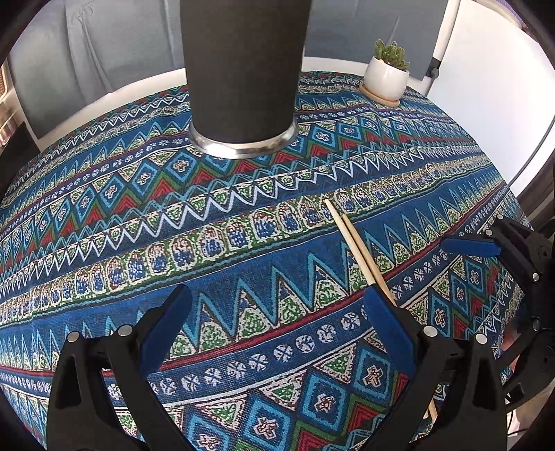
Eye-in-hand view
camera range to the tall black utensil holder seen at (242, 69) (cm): 12.7
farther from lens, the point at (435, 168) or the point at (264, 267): point at (435, 168)
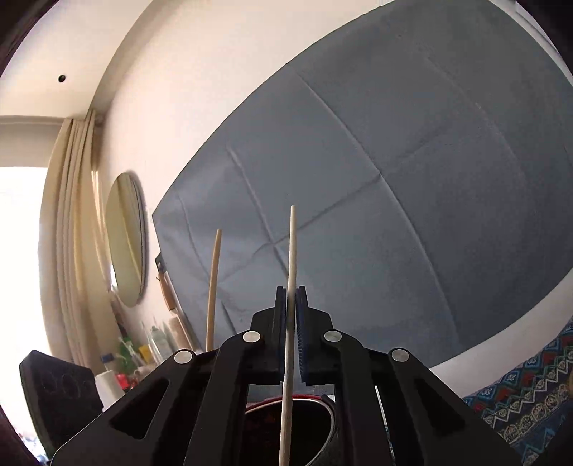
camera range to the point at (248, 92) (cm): 39.8
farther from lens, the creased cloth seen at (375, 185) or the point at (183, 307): point at (183, 307)
